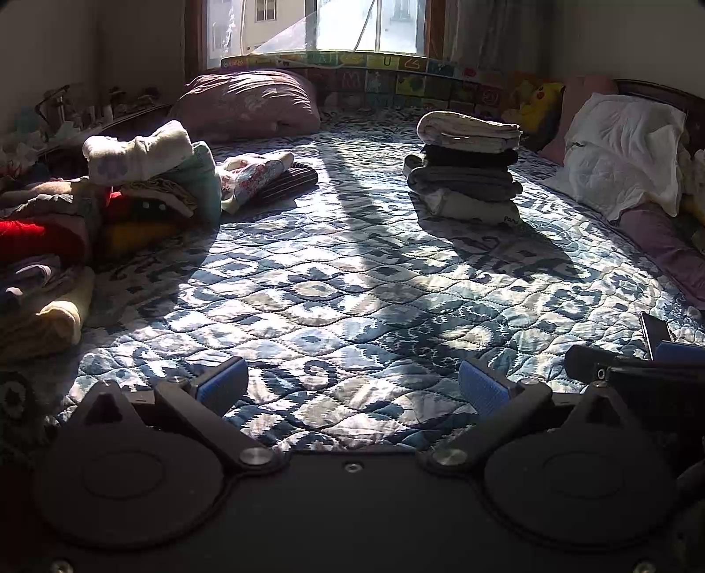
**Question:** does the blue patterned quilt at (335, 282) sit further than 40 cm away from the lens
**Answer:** Yes

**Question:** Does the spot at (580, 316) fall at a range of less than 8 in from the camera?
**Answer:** No

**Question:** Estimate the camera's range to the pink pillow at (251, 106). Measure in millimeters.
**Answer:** 1176 mm

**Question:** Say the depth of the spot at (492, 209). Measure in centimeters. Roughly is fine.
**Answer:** 63 cm

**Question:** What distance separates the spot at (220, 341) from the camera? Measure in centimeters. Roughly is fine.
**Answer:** 37 cm

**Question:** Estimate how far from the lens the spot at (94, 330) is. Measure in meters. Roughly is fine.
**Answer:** 0.36 m

